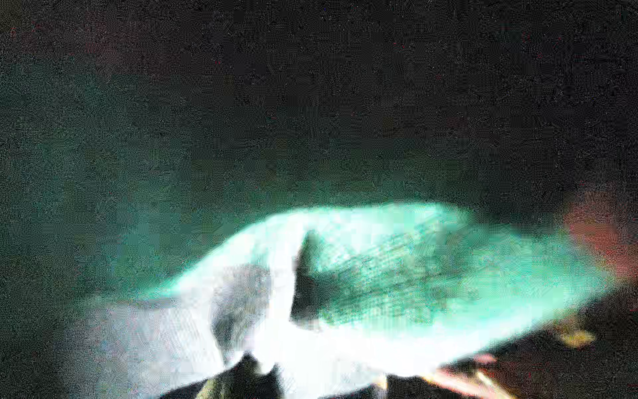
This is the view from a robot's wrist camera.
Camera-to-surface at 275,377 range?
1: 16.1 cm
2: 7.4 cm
2
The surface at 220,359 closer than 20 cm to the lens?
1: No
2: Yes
2
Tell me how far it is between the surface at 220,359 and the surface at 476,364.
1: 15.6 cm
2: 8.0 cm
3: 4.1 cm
2
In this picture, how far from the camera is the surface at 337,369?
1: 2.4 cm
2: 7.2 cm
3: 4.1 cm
2
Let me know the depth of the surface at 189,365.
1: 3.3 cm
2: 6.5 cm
2
